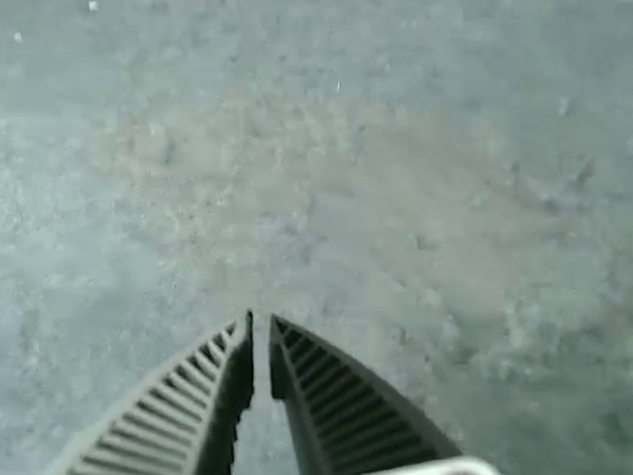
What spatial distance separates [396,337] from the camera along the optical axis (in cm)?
21.9

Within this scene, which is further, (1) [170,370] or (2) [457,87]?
(2) [457,87]

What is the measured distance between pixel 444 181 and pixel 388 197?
0.026 metres

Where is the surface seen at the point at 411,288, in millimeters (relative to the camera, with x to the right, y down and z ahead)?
(40, 22, 227)

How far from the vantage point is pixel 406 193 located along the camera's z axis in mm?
250

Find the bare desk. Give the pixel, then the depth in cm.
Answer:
(430,182), 25.0 cm

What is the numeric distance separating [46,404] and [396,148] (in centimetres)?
19.9

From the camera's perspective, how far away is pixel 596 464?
18.5 centimetres

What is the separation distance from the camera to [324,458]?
84mm

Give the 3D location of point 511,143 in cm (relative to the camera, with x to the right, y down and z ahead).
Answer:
(9.0, -4.4, 25.1)

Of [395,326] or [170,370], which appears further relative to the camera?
[395,326]

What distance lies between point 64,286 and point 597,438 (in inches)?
9.42

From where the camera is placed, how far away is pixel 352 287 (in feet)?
0.764

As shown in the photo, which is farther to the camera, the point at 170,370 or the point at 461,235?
the point at 461,235

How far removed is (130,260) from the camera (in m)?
0.264

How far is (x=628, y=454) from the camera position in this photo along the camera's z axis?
7.27 inches

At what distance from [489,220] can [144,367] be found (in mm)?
163

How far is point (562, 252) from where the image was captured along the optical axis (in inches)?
8.73
